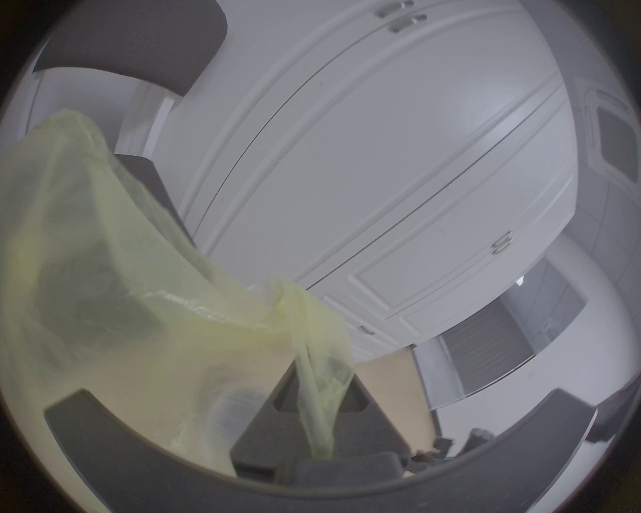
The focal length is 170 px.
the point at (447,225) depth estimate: 0.45 meters
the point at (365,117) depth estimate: 0.29 meters
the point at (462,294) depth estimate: 0.66 meters
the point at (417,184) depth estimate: 0.38 meters
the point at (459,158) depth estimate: 0.33 meters
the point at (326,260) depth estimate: 0.52 meters
